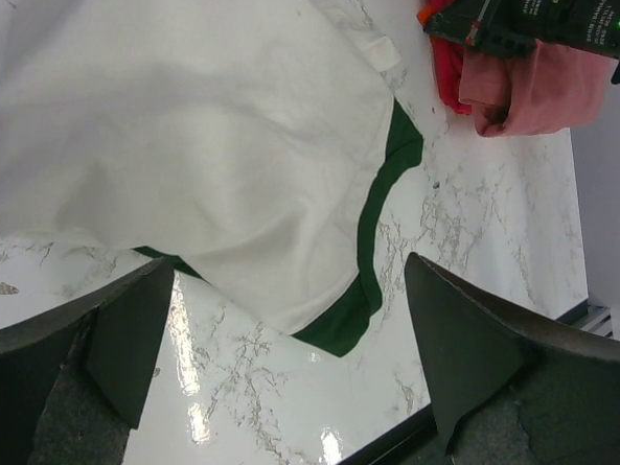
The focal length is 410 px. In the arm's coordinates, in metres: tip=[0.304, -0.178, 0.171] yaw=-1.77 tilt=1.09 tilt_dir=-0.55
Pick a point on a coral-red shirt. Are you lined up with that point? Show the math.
Coral-red shirt: at (546, 89)
Going straight down, the gripper lands at: (189, 263)
Error right in the image ≈ 0.341 m
Error up in the image ≈ 0.167 m
Image right, in the arm's axes = (cos(yaw), sin(yaw)) = (cos(-1.77), sin(-1.77)) = (-0.198, -0.980)
Image up, in the arm's axes = (-sin(yaw), cos(yaw)) = (0.980, -0.198)
Move = error right × image right + error up × image up = 0.341 × (-0.198, -0.980) + 0.167 × (0.980, -0.198) = (0.096, -0.367) m
Goal = tip + move = (0.304, -0.178) + (0.096, -0.367) = (0.400, -0.545) m
Distance to move = √(0.096² + (-0.367)²) = 0.379 m
Lined up (within 0.02 m)? 0.379 ≥ 0.02, so no
